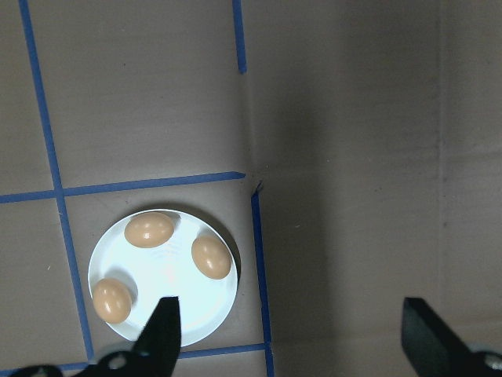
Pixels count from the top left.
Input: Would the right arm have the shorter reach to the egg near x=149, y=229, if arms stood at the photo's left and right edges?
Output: no
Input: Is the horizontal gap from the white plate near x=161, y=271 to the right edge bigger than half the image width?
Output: yes
